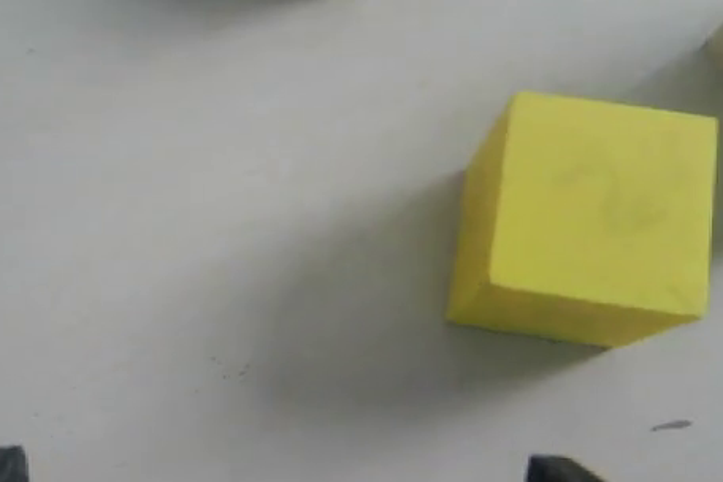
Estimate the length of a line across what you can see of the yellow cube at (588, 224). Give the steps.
True span ~ 7.7 cm
Endpoints: (573, 339), (605, 104)
Span in the image = sqrt((605 - 573)**2 + (339 - 104)**2) = 237 px
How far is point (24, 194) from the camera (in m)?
0.290
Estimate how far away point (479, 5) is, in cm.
30.5
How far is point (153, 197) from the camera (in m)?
0.289
